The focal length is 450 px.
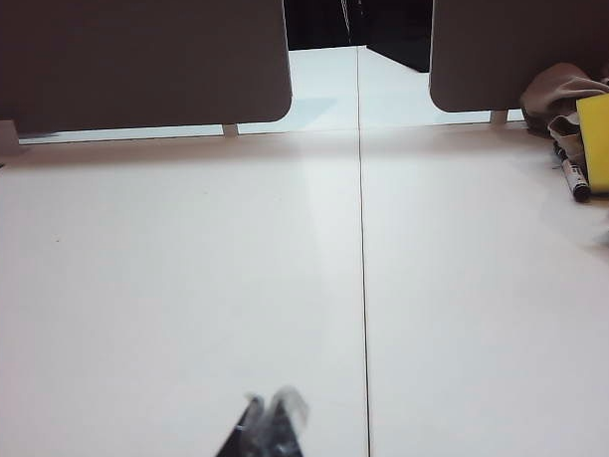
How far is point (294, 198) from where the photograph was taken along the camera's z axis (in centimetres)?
50.3

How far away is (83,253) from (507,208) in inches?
16.32

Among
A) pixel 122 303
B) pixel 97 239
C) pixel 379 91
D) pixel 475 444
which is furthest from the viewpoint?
pixel 379 91

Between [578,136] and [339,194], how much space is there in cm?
26.4

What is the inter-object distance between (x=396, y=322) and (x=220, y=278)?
0.501 ft

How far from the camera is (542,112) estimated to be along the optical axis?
570 millimetres

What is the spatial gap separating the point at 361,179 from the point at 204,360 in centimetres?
30.3

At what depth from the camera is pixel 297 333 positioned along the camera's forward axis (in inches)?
12.58

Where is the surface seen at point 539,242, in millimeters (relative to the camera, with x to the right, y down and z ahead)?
(204, 12, 391)

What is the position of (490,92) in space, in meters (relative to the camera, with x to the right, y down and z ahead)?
(0.259, -0.191, 0.630)

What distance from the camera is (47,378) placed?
303 mm

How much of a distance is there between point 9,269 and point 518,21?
639mm

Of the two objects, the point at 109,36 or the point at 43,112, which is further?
the point at 43,112

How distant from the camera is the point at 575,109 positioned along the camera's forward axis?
526mm

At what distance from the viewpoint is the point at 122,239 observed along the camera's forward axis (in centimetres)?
45.7

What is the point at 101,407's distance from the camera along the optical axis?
0.279 meters

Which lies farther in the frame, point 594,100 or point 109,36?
point 109,36

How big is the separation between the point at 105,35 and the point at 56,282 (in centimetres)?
39.0

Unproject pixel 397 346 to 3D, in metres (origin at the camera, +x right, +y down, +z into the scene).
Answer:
(0.062, 0.079, 0.301)

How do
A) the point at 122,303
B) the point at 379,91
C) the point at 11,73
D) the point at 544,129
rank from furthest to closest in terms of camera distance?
the point at 379,91 > the point at 11,73 > the point at 544,129 > the point at 122,303

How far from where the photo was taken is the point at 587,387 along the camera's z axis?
0.261 metres

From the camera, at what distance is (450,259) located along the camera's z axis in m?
0.380

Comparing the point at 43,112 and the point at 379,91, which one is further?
the point at 379,91
